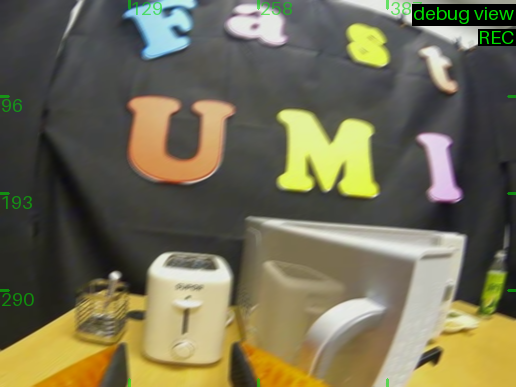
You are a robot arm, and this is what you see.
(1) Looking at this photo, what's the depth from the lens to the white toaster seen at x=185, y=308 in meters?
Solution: roughly 0.351 m
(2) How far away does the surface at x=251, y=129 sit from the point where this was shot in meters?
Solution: roughly 0.885 m
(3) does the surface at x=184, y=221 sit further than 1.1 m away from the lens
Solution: no
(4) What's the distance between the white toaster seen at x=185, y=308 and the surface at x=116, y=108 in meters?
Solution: roughly 0.701 m
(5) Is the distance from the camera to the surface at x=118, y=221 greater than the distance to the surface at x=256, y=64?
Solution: no
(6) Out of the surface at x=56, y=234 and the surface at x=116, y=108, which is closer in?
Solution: the surface at x=56, y=234
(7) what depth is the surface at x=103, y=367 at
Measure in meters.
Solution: roughly 0.097 m
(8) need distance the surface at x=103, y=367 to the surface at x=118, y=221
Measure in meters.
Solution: roughly 0.696 m
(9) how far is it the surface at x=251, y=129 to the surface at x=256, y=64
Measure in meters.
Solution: roughly 0.279 m
